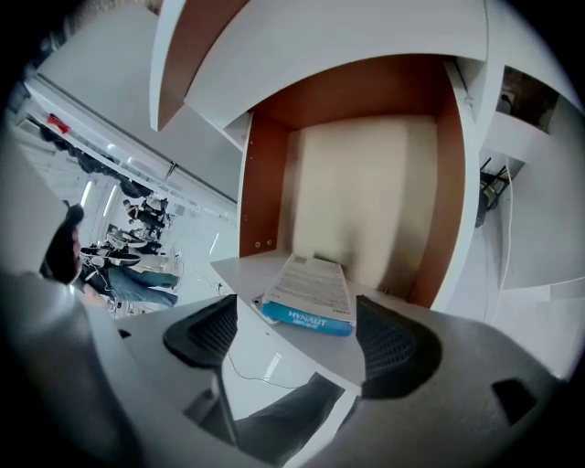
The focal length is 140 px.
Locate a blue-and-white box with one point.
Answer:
(308, 294)

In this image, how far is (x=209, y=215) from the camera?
1516mm

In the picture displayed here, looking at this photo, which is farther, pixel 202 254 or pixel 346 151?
pixel 202 254

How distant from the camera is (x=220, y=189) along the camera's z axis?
1.810ft

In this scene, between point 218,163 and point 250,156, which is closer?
point 250,156

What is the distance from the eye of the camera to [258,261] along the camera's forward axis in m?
0.245

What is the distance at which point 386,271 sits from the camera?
0.181 m

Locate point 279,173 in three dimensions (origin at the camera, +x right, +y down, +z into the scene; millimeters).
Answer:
(-32, -114, 269)

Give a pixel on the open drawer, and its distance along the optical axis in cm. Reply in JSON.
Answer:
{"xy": [360, 196], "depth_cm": 19.7}

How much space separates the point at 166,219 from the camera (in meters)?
2.378

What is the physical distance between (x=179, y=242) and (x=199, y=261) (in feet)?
3.682

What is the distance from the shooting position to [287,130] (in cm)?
25.4

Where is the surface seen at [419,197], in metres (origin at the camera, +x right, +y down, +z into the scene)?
(0.168, -0.042, 0.146)

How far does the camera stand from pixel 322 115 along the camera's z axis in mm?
197

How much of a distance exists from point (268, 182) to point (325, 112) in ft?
0.531

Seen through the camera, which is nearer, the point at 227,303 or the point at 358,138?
the point at 227,303

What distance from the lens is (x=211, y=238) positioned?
1.425 metres

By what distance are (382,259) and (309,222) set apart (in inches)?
5.52

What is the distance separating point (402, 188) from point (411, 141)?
0.072 m
